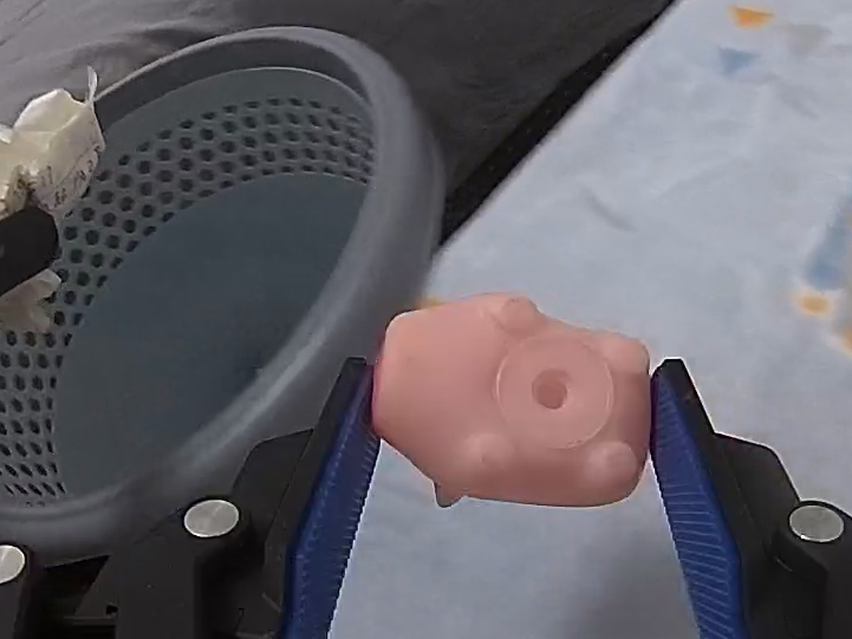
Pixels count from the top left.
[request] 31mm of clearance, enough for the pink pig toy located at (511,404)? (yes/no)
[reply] No
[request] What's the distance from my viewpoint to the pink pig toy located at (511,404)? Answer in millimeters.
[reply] The depth is 105mm.
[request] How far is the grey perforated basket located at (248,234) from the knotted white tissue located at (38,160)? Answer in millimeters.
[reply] About 249mm apart.
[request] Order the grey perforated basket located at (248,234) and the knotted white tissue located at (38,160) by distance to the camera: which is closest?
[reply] I'd say the knotted white tissue.
